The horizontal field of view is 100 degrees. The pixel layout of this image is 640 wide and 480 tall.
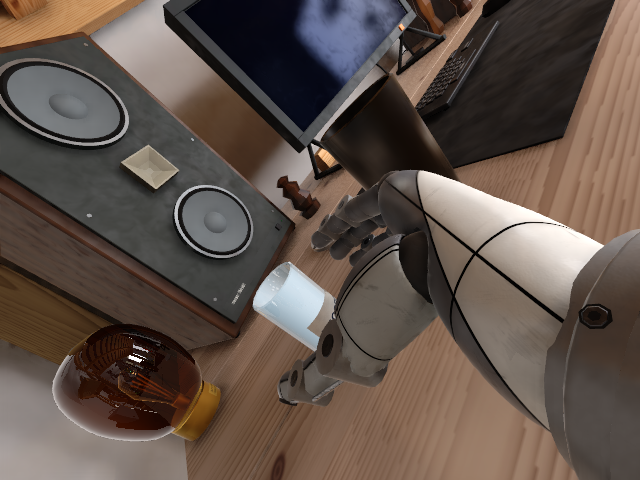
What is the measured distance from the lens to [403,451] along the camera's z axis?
18.0 centimetres

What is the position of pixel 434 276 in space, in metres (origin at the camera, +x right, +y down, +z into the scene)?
(0.031, 0.010, 0.073)

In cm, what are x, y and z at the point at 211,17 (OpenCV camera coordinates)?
(-25.9, -53.1, 64.1)

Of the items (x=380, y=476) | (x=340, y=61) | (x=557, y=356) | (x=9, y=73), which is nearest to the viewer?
(x=557, y=356)

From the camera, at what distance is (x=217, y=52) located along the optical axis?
63.5 centimetres

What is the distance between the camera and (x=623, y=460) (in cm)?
3.4

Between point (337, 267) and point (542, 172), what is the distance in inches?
10.36

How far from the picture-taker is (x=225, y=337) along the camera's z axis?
51.3 cm

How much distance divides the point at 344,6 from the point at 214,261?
2.805ft

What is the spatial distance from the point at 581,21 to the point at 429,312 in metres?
0.536

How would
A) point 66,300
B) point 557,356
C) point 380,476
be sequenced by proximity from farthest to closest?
point 66,300, point 380,476, point 557,356

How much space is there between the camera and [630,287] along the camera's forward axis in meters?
0.040

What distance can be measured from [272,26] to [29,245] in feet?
2.391

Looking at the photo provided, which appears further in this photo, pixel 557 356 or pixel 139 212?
pixel 139 212

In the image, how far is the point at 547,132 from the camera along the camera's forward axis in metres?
0.274

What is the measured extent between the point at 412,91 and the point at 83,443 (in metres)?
1.270

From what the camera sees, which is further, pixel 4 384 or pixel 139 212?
pixel 4 384

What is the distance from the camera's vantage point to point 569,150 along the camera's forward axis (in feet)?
0.800

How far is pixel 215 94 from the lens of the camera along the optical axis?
1.000 m

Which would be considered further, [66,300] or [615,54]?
[66,300]

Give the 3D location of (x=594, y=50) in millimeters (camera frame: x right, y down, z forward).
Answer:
(314, -216, 307)

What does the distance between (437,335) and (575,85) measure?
313 mm

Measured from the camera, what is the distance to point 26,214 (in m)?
0.385
